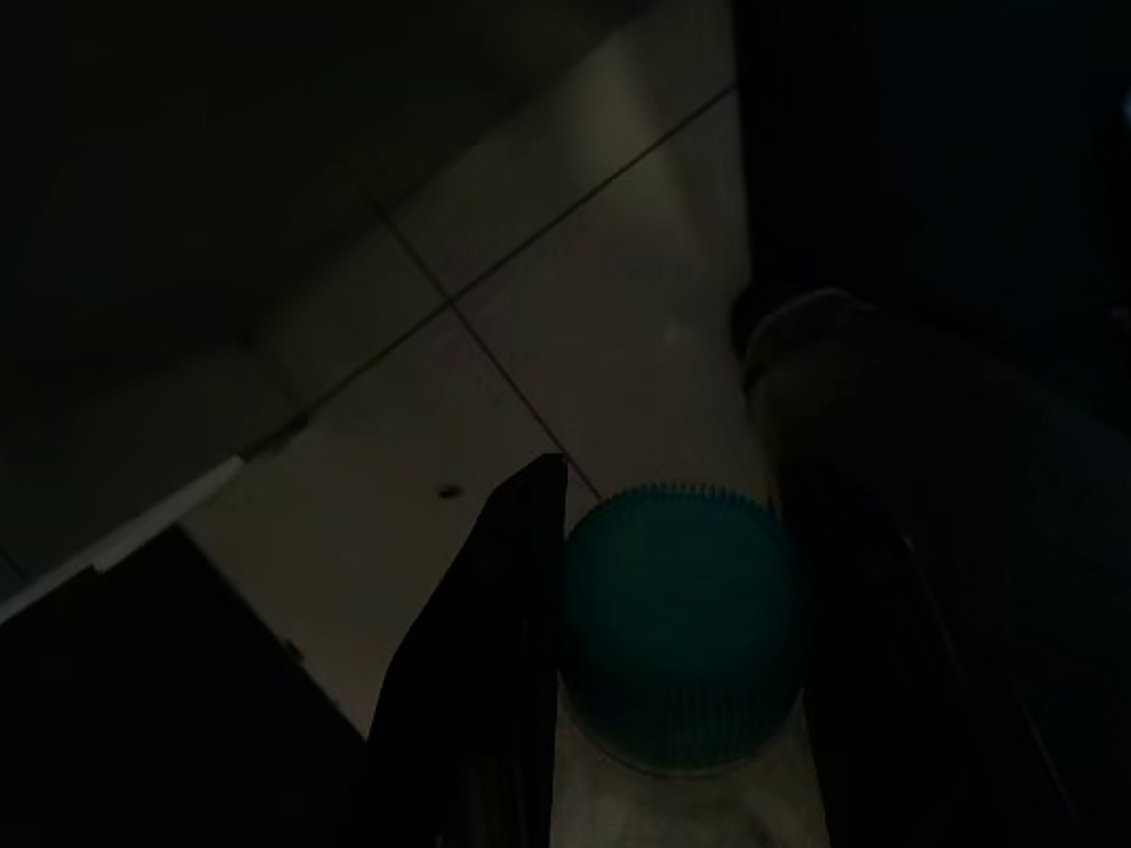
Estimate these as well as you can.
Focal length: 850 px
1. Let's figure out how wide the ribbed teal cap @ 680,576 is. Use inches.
1 inch
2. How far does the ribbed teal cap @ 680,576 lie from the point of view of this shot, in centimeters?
9 centimeters
